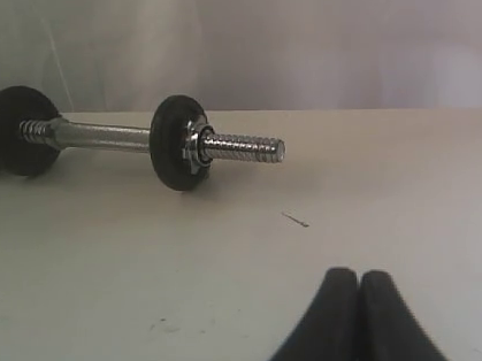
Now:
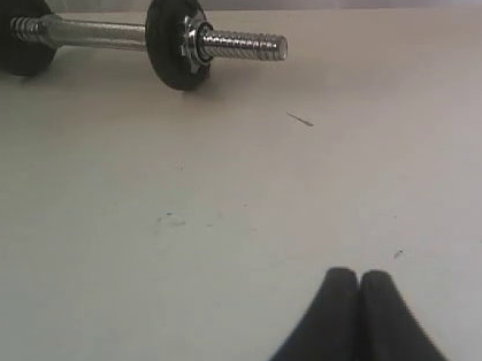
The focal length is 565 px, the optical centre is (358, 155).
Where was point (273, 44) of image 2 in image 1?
[271, 147]
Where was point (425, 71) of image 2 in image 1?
[416, 172]
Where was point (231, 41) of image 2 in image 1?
[231, 144]
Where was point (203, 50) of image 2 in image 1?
[203, 152]
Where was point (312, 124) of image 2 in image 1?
[307, 225]
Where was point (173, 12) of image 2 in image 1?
[177, 117]
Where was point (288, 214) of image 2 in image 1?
[282, 319]
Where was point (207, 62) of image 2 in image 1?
[207, 164]
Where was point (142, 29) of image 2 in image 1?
[146, 132]
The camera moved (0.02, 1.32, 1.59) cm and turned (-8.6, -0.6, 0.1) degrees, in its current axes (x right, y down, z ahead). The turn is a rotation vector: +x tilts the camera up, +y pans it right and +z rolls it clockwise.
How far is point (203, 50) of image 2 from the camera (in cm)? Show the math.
In image 1: (203, 152)
Lens distortion: small
With the camera's turn undone = (203, 152) rotated by (8.6, 0.6, -0.1) degrees = (207, 67)
Disparity in y = 67 - 50 = 17 px
Pixels from centre = 67 - 155 = -88 px
Depth = (focal length × move down - pixels from centre × move ahead) / disparity = (565 × 1.32 - (-88) × 1.59) / 17 = (745.8 - (-139.92)) / 17 = 885.72 / 17 = 52.1 cm
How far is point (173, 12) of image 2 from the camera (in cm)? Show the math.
In image 1: (177, 117)
Lens distortion: small
With the camera's turn undone = (177, 117) rotated by (8.6, 0.6, -0.1) degrees = (180, 31)
Disparity in y = 31 - 12 = 19 px
Pixels from centre = 31 - 155 = -124 px
Depth = (focal length × move down - pixels from centre × move ahead) / disparity = (565 × 1.32 - (-124) × 1.59) / 19 = (745.8 - (-197.16)) / 19 = 942.96 / 19 = 49.6 cm
